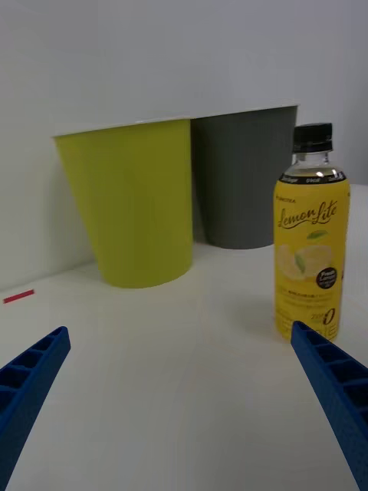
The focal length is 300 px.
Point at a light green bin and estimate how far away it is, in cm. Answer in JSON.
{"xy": [136, 203], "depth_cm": 39.6}
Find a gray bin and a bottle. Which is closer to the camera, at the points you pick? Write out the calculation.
Gray bin: pixel (244, 179), depth ≈ 48.4 cm
Bottle: pixel (310, 245), depth ≈ 25.4 cm
Comparison: 25.4 < 48.4
Closer: bottle
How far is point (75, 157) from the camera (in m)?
0.38
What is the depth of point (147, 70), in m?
0.53
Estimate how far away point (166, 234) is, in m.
0.43
